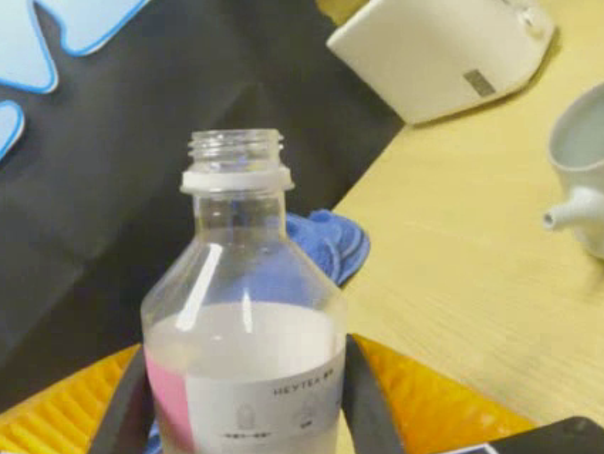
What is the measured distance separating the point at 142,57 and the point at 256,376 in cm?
49.4

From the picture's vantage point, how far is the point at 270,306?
11.5 centimetres

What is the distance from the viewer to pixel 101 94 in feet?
1.555

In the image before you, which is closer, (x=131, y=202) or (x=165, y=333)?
(x=165, y=333)

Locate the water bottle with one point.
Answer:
[246, 339]

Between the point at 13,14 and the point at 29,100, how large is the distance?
0.134m

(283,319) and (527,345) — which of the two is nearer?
(283,319)

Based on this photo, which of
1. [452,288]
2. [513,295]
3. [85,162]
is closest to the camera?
[513,295]

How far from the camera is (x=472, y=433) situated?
0.302ft

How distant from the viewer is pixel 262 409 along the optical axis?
0.109 m

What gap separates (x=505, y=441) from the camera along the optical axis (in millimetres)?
79

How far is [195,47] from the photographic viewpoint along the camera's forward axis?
49.8 centimetres

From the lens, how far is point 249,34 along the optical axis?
51.6 cm

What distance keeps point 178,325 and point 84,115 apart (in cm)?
45.5

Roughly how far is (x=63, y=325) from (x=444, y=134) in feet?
1.750

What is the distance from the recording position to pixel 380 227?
1.552 ft

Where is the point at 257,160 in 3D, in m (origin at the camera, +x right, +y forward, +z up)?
(-0.012, 0.121, 0.020)

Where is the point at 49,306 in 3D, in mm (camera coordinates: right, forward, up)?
(-306, 497, -126)
